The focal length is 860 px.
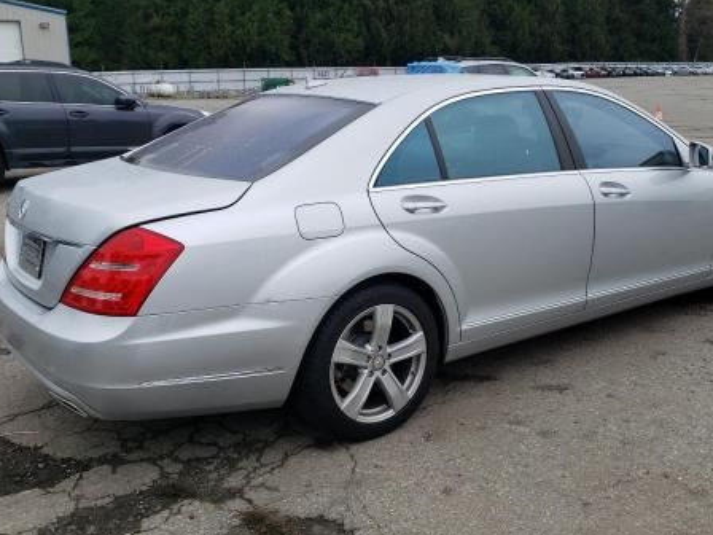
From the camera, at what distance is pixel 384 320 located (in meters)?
3.59

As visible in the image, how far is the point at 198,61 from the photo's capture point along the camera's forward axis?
5110cm

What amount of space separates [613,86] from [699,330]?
40811 mm

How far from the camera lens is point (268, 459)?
3.60 m

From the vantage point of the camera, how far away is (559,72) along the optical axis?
51776mm

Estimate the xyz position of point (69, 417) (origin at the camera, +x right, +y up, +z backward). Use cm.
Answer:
(-132, -69, -404)

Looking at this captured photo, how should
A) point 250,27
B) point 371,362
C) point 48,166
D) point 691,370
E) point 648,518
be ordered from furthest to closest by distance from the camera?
point 250,27, point 48,166, point 691,370, point 371,362, point 648,518

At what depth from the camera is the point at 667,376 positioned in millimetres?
4351

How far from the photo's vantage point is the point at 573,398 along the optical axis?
4.12 m

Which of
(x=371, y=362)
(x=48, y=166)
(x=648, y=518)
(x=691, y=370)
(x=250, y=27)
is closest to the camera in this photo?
(x=648, y=518)

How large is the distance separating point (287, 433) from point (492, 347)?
1077mm

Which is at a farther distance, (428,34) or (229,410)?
(428,34)

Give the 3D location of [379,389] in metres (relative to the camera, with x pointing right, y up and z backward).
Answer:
(0.10, -0.52, -3.70)

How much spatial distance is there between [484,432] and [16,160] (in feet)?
27.9

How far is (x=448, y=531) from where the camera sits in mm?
3027

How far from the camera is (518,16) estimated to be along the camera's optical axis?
6388 cm

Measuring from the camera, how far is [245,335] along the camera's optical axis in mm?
3242

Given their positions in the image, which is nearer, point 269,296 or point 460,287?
point 269,296

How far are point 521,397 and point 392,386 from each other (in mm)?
819

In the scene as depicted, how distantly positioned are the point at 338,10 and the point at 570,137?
51.6 m

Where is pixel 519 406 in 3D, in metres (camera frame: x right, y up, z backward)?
(0.78, -0.66, -4.05)

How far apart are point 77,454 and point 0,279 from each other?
2.83ft

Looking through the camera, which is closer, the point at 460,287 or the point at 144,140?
the point at 460,287
